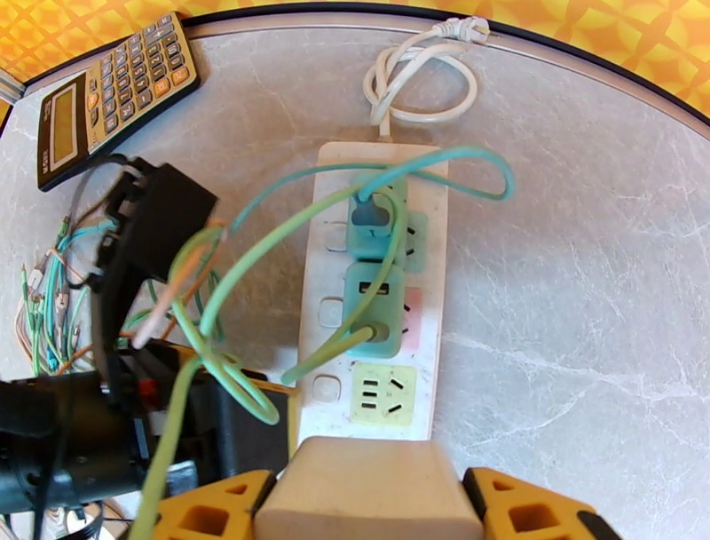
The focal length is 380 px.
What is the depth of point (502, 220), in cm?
23.2
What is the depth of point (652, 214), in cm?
22.3
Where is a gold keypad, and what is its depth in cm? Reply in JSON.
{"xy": [116, 93], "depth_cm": 24.7}
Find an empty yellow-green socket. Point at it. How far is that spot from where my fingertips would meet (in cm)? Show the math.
Where the fingertips would meet: at (375, 475), depth ≈ 9.0 cm
Empty yellow-green socket: at (386, 396), depth ≈ 19.8 cm
Forward = object depth - fingertip depth = 19.8 - 9.0 = 10.8 cm
Right of the fingertips ≈ 0.9 cm
Down from the fingertips ≈ 0.9 cm
Distance = √(forward² + right² + down²) = √(10.8² + 0.9² + 0.9²) = 10.9 cm
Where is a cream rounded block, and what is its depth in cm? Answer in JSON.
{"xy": [367, 484], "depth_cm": 7.9}
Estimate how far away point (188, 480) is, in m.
0.119
